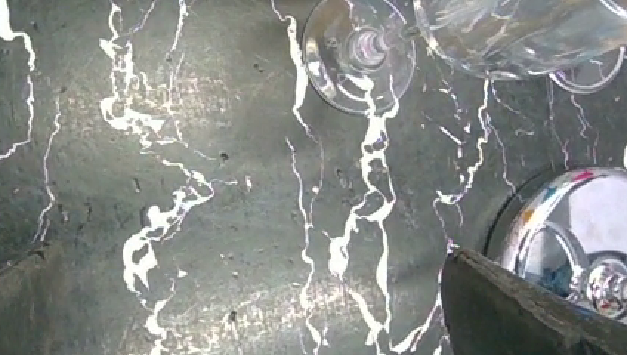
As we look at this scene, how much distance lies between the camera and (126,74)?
30.5 centimetres

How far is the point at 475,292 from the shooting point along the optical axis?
0.130 m

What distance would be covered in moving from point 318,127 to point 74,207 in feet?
0.433

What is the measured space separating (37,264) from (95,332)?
179mm

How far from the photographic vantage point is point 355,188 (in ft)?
1.155

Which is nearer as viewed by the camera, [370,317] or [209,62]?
[209,62]

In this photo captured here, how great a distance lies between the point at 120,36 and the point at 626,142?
323 millimetres

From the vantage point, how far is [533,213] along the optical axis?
0.379 m

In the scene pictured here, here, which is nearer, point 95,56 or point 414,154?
point 95,56

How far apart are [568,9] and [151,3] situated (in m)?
0.198

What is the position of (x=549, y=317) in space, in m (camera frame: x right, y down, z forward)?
(0.036, 0.022, 0.101)

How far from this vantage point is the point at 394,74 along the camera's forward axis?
36.0 cm

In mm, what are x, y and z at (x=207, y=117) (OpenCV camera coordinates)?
(-54, -30, 321)

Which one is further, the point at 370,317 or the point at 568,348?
the point at 370,317

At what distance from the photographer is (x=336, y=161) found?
34.8 centimetres

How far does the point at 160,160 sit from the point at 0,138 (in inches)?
2.93

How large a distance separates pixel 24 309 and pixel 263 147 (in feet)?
0.709

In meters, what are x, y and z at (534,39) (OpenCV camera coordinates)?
(0.069, -0.044, 0.208)

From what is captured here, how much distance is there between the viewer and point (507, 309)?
0.113 meters

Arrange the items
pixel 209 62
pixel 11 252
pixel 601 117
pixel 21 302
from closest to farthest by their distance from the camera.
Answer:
1. pixel 21 302
2. pixel 11 252
3. pixel 209 62
4. pixel 601 117

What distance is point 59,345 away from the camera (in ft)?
0.955

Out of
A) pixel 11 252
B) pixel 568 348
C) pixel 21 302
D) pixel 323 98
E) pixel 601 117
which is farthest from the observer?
pixel 601 117

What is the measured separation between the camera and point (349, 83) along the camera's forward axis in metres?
0.350
